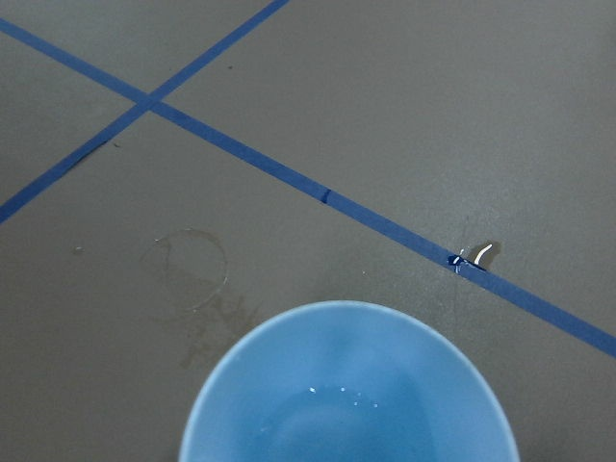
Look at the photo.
[INFO] pixel (115, 264) distance from lens: 219 millimeters.
[INFO] depth offset pixel (385, 255) relative to pixel (269, 380): 85 millimeters.
[INFO] farther from camera (the small drop seen at (480, 254) vs pixel (179, 406)): The small drop seen at (480, 254).
